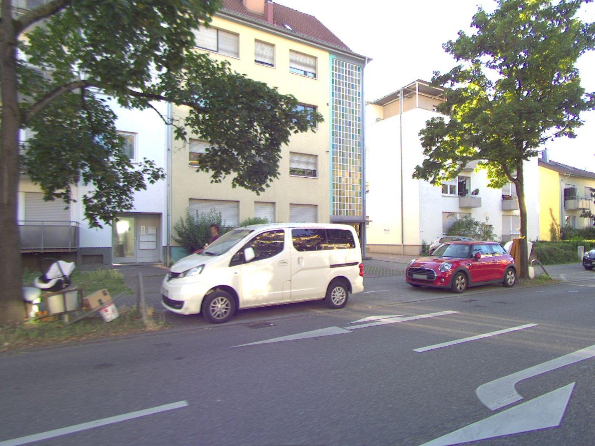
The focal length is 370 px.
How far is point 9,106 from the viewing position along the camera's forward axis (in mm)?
5770

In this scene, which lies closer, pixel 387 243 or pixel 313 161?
pixel 313 161

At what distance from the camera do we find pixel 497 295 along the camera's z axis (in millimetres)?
9328

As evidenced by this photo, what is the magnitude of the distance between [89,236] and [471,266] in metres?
14.5

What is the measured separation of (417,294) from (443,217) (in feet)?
66.4

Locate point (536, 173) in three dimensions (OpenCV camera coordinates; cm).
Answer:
(2510, -496, 3860)

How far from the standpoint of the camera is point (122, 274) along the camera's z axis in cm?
1258

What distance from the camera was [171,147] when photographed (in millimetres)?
16852

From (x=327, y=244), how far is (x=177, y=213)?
10.9 meters

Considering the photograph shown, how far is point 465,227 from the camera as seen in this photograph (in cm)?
2685

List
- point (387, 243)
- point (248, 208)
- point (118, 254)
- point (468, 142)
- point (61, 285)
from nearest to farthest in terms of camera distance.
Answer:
1. point (61, 285)
2. point (468, 142)
3. point (118, 254)
4. point (248, 208)
5. point (387, 243)

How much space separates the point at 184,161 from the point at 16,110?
11.3 meters

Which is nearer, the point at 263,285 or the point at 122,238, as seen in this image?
the point at 263,285

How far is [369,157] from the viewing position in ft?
100

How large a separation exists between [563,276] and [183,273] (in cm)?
1400

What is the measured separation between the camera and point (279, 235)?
298 inches

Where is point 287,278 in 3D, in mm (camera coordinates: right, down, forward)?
(-204, 1084, 7458)

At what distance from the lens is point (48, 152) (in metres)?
7.19

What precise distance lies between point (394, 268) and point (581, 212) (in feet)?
95.4

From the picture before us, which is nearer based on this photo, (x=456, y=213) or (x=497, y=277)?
(x=497, y=277)

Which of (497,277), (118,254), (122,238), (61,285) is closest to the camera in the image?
(61,285)

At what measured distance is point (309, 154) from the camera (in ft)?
69.3

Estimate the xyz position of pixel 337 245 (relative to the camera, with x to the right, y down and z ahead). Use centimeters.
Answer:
(87, 47, 806)
